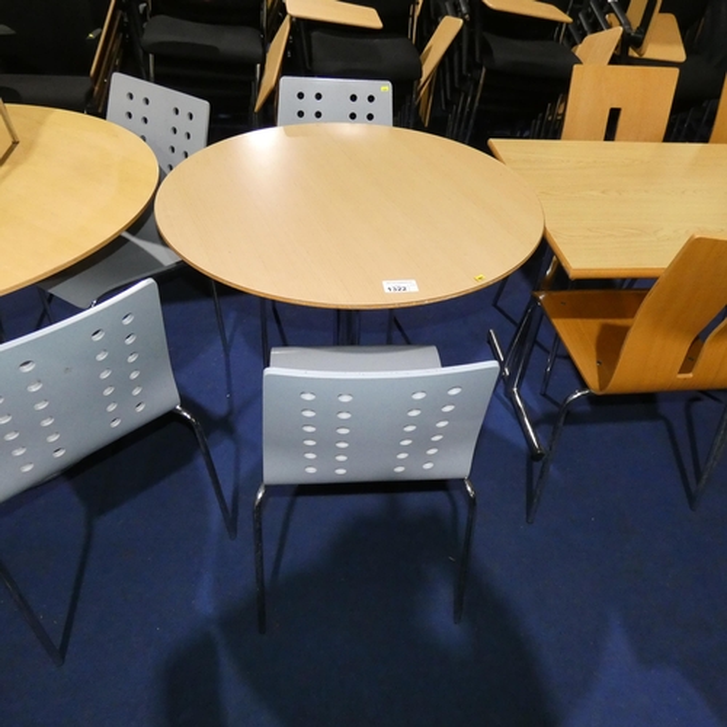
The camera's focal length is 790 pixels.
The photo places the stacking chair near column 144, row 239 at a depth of 2.26 meters.
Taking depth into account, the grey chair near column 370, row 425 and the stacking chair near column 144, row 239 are 1.10 meters apart.
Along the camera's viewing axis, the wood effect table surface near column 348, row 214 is 1.90 meters out.
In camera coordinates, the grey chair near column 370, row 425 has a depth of 1.49 meters.
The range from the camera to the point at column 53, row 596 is 1.91 meters.
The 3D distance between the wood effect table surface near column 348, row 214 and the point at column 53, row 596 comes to 1.17 meters.
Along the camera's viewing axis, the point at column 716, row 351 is 1.84 meters out.
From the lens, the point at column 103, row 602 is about 1.91 meters away.
